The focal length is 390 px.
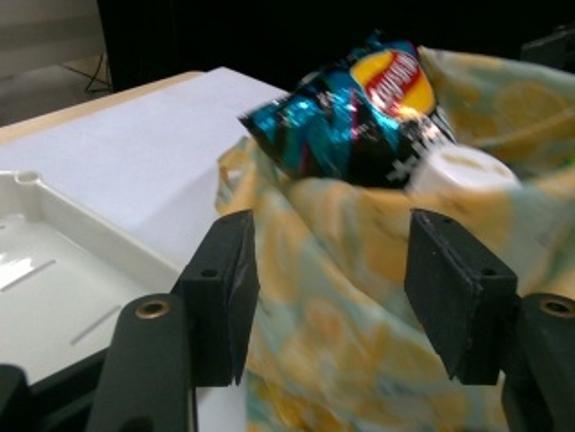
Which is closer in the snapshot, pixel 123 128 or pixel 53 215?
pixel 53 215

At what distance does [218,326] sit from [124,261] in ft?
0.706

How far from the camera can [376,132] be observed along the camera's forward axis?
216 millimetres

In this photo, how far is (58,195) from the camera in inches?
10.59

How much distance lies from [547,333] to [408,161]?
0.563 feet

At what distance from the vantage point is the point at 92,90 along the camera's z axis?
184.5 cm

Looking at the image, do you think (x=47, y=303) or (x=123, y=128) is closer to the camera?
(x=47, y=303)

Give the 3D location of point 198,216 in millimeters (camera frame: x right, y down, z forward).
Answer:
(-76, 1, 334)

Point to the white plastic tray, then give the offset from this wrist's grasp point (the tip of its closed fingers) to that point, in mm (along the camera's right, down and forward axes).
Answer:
(13, 270), offset (-193, 30, 145)

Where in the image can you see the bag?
(345, 297)

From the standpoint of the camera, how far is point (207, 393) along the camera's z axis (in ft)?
0.720

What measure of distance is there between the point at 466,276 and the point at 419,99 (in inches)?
7.30

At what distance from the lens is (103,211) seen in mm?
319

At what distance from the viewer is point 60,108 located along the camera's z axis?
169.4cm

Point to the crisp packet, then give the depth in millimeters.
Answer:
[354, 108], 219 millimeters

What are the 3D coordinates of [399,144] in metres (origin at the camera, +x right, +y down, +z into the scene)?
(0.063, -0.040, 0.217)

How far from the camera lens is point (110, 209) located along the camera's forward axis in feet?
1.061

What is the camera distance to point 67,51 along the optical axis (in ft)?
5.054

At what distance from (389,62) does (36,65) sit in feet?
5.415

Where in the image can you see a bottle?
(460, 170)

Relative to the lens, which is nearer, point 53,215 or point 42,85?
point 53,215
